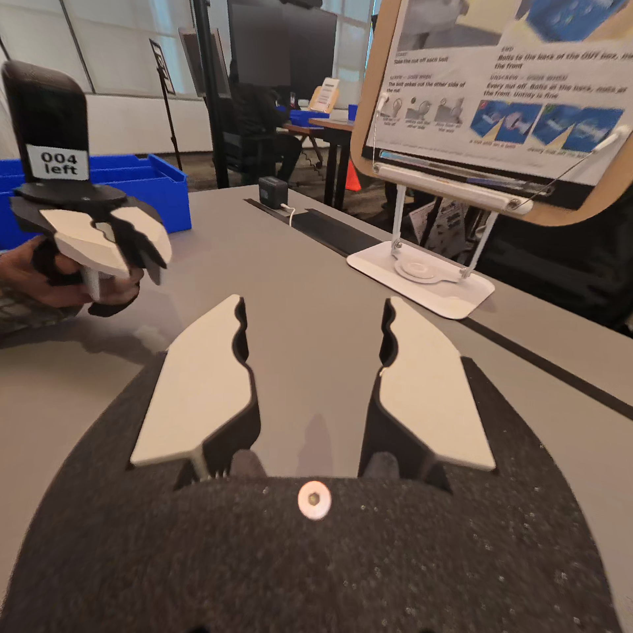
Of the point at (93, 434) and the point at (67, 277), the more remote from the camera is the point at (67, 277).
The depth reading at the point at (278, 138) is 2.37 m.
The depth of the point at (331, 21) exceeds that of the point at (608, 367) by 3.49 m.
